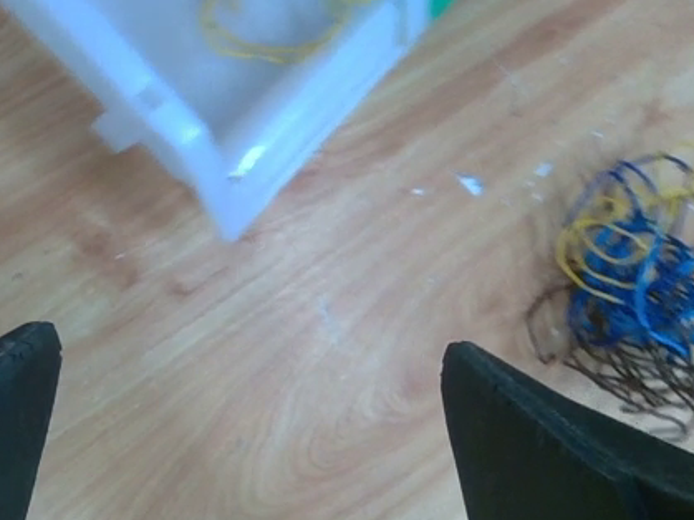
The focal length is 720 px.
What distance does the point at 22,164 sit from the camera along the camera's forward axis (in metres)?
0.248

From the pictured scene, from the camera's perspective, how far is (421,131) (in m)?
0.325

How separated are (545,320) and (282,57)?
7.01 inches

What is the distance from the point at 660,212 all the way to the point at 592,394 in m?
0.101

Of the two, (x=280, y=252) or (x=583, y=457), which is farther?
(x=280, y=252)

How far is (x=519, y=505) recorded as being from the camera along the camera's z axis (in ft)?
0.361

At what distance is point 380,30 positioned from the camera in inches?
10.57

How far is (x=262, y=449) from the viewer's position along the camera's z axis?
29.5 cm

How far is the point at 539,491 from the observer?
0.103 m

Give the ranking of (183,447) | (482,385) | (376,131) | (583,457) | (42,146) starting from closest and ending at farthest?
(583,457)
(482,385)
(42,146)
(183,447)
(376,131)

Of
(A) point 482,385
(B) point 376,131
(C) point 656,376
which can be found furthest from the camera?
(C) point 656,376

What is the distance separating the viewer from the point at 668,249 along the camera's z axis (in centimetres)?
33.8

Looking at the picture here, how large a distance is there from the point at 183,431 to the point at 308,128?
12.8cm

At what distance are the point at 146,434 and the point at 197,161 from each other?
0.401 ft

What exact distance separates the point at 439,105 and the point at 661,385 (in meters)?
0.190

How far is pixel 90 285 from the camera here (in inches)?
10.26

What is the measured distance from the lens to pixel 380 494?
0.322m

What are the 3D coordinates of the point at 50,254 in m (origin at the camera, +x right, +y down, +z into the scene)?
(-0.110, -0.002, 0.254)

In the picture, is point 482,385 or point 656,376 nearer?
point 482,385

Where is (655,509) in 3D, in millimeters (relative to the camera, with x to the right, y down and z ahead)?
(31, 25, 76)

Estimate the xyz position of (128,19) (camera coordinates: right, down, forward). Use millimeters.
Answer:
(-83, -92, 262)

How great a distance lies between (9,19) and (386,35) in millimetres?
139

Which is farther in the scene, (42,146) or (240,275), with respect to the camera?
(240,275)
